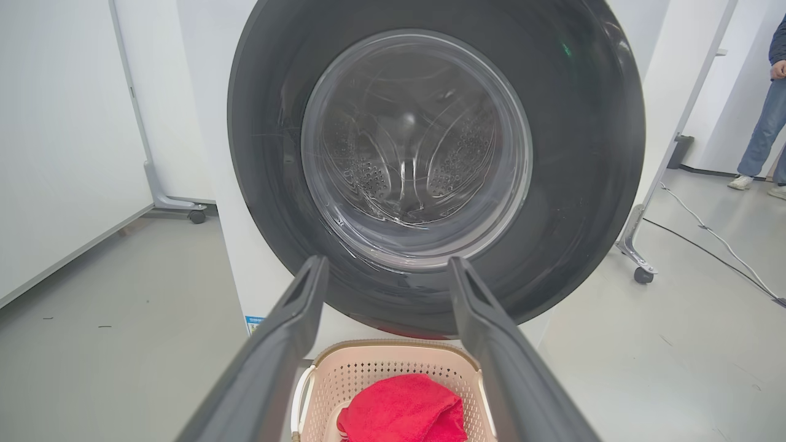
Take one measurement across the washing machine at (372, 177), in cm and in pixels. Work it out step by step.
True size ≈ 50.7 cm
Edge pixels: (212, 177), (638, 177)
Size in pixels = 638 - 212 = 426 px
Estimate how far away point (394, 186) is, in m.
0.464
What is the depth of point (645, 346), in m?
0.743
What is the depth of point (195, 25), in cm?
34.3
